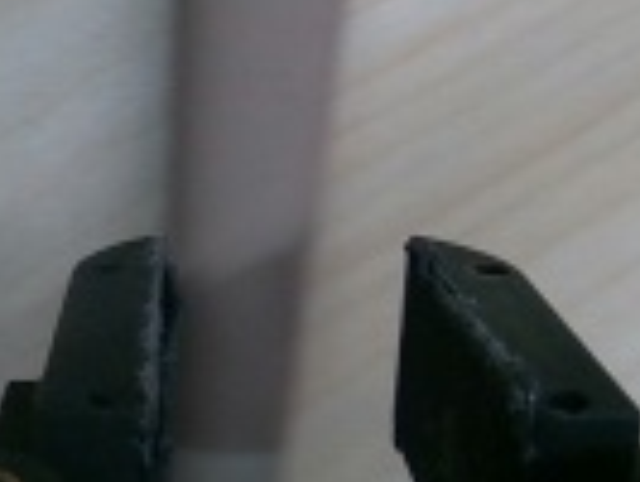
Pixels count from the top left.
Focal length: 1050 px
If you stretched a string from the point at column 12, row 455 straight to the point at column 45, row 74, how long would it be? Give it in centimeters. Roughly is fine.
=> 7
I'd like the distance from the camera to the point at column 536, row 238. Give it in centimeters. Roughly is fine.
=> 14
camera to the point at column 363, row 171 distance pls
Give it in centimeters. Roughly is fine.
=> 14
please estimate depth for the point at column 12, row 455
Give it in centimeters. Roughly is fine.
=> 7
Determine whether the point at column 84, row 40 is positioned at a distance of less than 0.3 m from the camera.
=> yes
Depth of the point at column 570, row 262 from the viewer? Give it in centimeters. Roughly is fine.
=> 14
